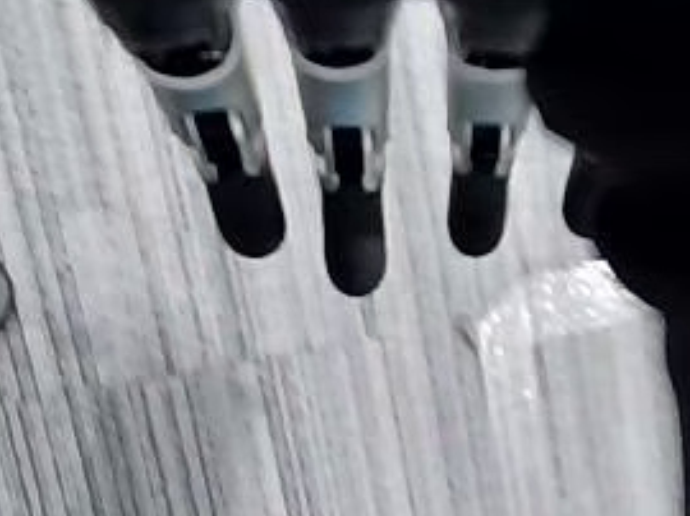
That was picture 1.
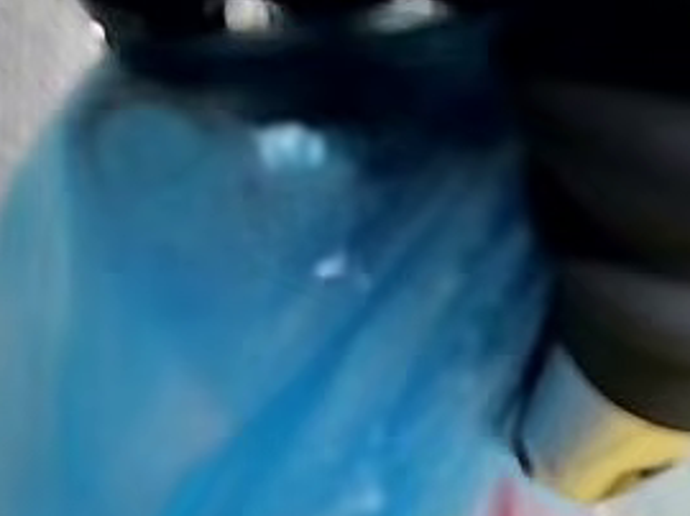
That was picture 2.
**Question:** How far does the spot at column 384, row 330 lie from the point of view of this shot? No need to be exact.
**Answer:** ~99 millimetres

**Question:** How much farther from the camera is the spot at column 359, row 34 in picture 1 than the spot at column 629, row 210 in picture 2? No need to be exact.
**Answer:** 45 millimetres

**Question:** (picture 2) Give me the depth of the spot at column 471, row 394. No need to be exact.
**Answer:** ~101 millimetres

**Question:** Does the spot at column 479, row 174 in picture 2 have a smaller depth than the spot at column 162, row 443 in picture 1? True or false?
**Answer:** true

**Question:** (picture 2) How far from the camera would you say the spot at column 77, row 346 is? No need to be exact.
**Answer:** ~116 millimetres

